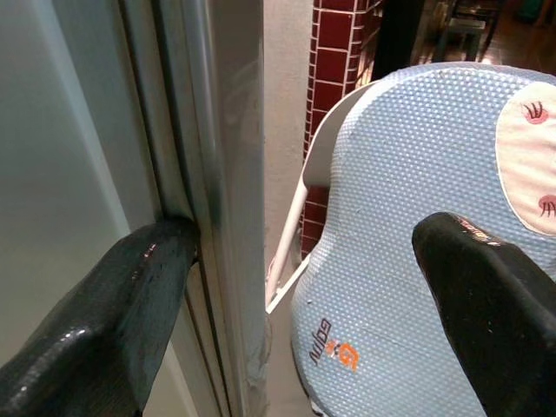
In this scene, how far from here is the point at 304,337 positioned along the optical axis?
51.6 cm

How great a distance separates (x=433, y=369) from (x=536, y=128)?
0.299 metres

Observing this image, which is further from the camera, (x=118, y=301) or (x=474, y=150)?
(x=474, y=150)

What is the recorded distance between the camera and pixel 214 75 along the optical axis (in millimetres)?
79

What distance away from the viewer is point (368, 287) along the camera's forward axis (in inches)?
18.29

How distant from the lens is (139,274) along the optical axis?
6.7 cm

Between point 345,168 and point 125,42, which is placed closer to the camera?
point 125,42

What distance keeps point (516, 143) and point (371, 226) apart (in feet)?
0.595

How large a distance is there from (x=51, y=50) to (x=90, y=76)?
1.4cm

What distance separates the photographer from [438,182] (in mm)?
402

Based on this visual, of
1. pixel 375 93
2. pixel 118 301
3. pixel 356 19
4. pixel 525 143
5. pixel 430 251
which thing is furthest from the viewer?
pixel 356 19

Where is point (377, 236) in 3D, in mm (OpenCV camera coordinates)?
(125, 42, 448)

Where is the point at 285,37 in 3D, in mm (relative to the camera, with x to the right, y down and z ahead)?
(11, -300, 632)

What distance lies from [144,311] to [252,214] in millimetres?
56

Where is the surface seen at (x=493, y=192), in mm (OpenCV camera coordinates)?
(235, -13, 384)

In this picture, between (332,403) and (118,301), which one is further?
(332,403)

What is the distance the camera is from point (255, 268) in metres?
0.135

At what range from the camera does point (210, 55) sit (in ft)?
0.250

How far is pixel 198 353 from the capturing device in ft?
0.468

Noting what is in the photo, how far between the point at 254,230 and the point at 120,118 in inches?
2.27

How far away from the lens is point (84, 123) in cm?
8.7

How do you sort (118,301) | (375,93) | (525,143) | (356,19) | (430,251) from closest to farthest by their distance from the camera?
1. (118,301)
2. (430,251)
3. (525,143)
4. (375,93)
5. (356,19)

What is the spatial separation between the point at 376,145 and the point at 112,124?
38.5 centimetres
